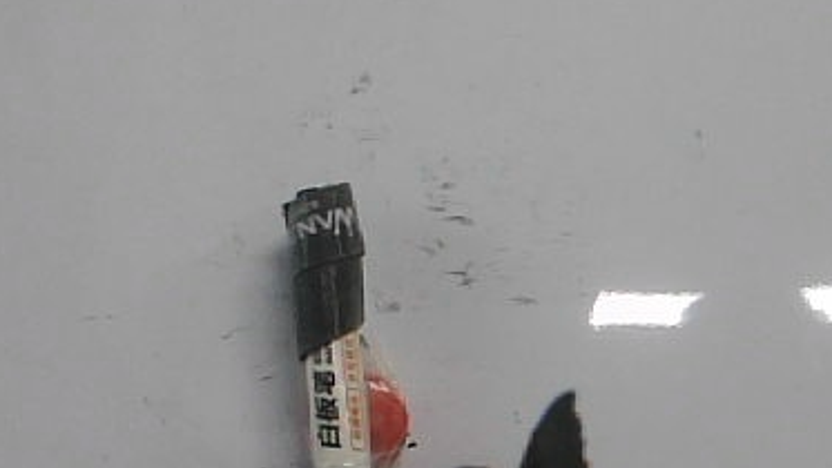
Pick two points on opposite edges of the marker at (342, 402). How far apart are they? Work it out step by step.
Real span ≈ 1.6 cm
Edges: (308, 406), (367, 400)
Span in the image = √((367 − 308)² + (406 − 400)²) = 59 px
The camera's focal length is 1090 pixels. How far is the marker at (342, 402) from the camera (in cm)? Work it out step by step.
Distance = focal length × real span ÷ span in the image = 1090 × 1.6 ÷ 59 = 29.6 cm
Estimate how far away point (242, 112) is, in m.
0.328
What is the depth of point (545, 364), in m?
0.322
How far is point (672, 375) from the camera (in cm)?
32.3
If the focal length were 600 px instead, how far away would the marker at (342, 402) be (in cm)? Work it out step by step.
Distance = focal length × real span ÷ span in the image = 600 × 1.6 ÷ 59 = 16.3 cm
